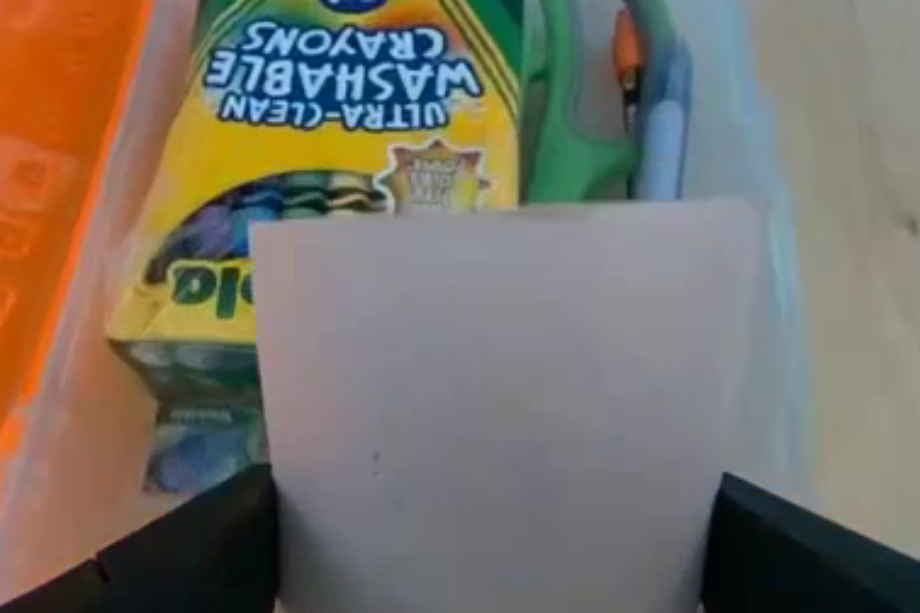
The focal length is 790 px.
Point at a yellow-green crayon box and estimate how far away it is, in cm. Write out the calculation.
Pixel: (349, 88)
Opposite edges: (159, 176), (519, 181)
Span in the image = √((519 − 159)² + (181 − 176)²) = 360 px
True span ≈ 6.7 cm
Distance from the camera = focal length × true span ÷ span in the image = 790 × 6.7 ÷ 360 = 14.7 cm
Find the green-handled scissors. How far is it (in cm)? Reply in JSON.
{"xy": [575, 161], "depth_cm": 18.0}
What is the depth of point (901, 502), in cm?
17.3
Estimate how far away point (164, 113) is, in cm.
16.4
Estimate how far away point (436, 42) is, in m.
0.157
